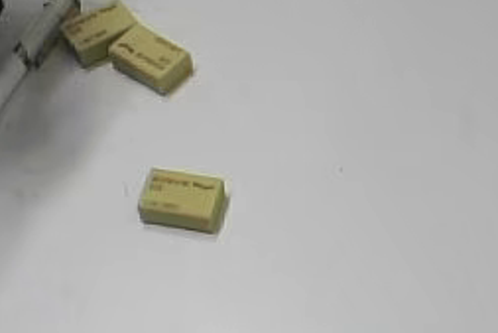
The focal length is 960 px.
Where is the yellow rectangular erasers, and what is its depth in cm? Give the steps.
Pixel: (184, 198)
Opposite edges: (141, 194), (227, 208)
Size in the image = √((227 - 141)² + (208 - 194)²) = 87 px
True size ≈ 3.4 cm
Distance from the camera = focal length × true size / size in the image = 960 × 3.4 / 87 = 37.5 cm
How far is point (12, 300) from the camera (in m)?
0.365
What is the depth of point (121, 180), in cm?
39.4
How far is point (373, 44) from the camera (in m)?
0.433
